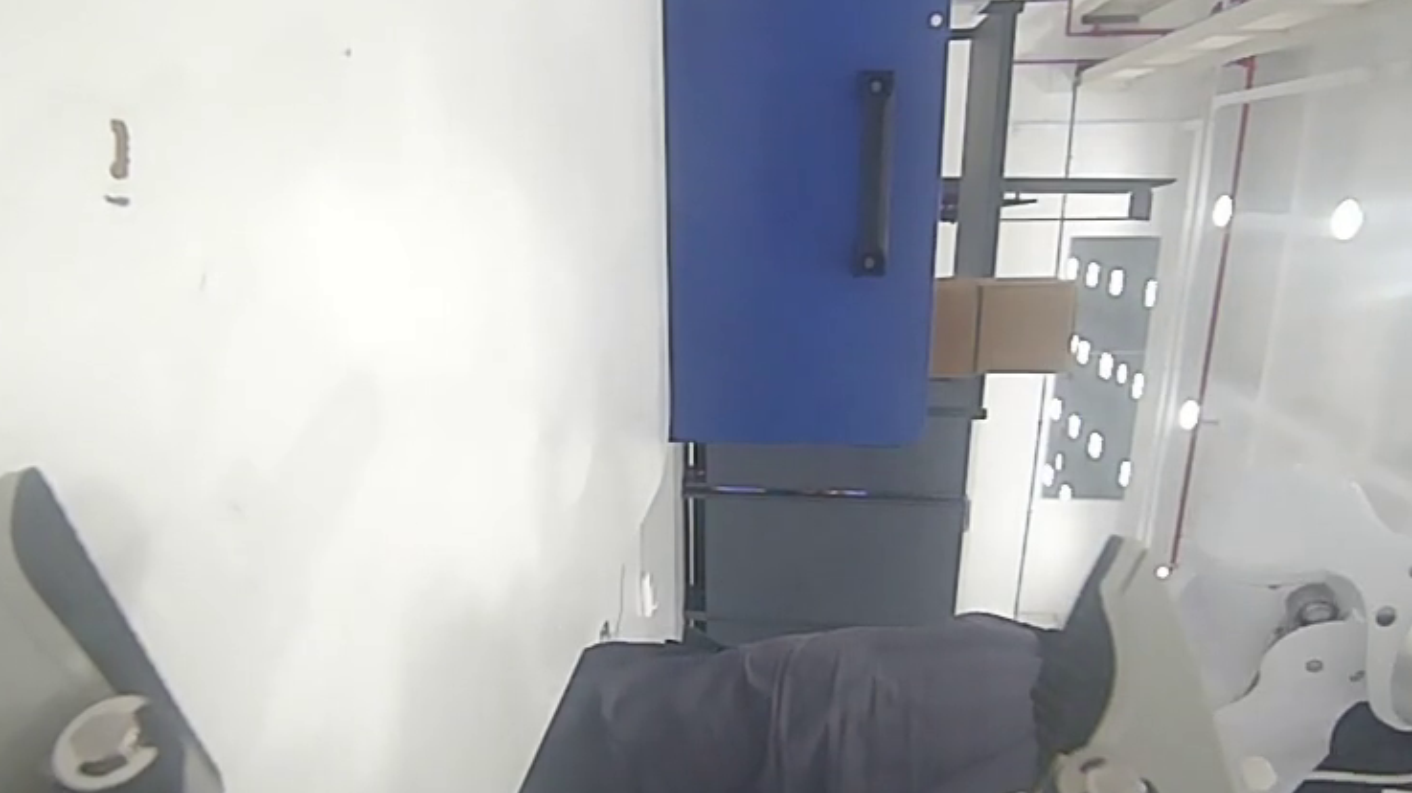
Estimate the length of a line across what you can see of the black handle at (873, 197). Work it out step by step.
True size ≈ 13.6 cm
Opposite edges: (870, 274), (879, 70)
Size in pixels = √((879 - 870)² + (274 - 70)²) = 204 px
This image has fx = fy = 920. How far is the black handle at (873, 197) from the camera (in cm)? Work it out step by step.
Distance = focal length · true size / size in pixels = 920 · 13.6 / 204 = 61.3 cm
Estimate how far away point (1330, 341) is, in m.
6.004
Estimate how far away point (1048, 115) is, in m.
6.946
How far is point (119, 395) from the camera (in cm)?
12.7
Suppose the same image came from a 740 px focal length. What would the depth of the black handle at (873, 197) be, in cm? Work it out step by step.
Distance = focal length · true size / size in pixels = 740 · 13.6 / 204 = 49.3 cm
